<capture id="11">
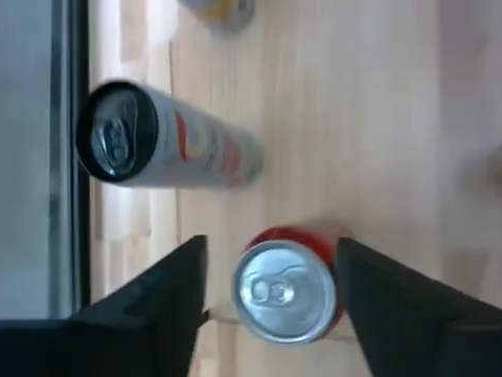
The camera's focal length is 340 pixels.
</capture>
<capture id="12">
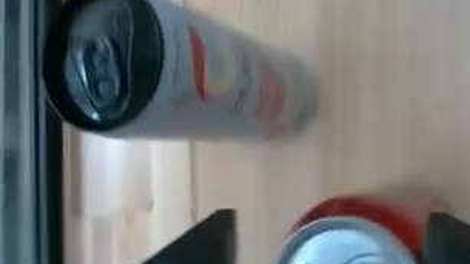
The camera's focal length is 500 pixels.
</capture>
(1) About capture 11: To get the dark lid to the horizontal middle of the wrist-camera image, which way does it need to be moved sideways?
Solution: Right.
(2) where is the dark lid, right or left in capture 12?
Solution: Left.
